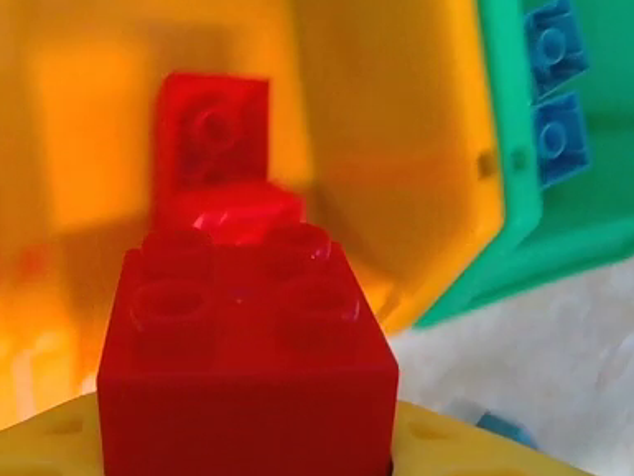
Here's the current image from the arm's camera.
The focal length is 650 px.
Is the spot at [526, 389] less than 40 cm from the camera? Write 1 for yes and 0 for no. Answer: 1
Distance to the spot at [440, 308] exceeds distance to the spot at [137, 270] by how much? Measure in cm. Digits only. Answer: 13.0
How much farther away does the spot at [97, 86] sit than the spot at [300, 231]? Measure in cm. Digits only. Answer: 9.9
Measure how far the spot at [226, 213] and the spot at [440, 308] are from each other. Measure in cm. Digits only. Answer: 7.8
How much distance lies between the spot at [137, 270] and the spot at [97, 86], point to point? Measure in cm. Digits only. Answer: 12.9
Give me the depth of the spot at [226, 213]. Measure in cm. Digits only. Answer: 17.4
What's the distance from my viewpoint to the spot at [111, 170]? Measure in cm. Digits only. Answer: 19.5
